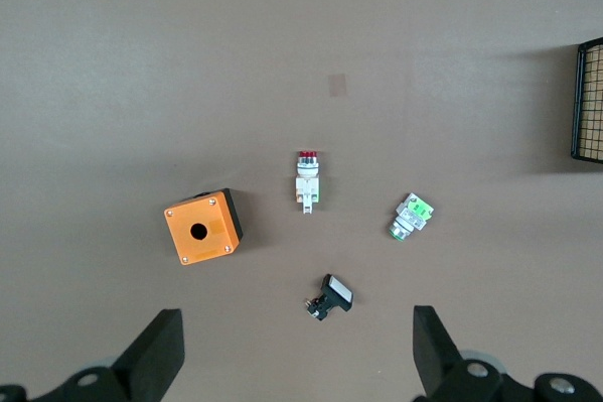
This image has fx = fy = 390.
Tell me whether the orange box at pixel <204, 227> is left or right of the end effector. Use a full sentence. The side of the gripper that the orange box at pixel <204, 227> is on is the left.
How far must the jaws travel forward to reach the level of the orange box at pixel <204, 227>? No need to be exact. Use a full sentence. The remaining forward travel before the fingers are even with the orange box at pixel <204, 227> is 34cm.
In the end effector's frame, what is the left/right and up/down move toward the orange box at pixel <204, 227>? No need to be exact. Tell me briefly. The gripper should go 15cm left and 5cm down.
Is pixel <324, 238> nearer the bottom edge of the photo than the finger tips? No.
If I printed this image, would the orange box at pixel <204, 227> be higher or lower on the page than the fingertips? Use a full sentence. The orange box at pixel <204, 227> is higher in the image.
